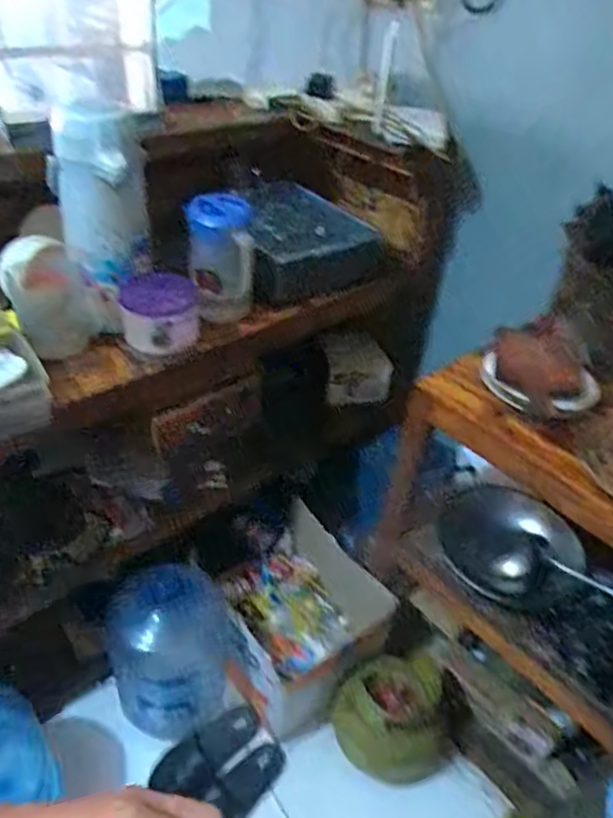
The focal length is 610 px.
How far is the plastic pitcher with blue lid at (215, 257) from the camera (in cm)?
120.1
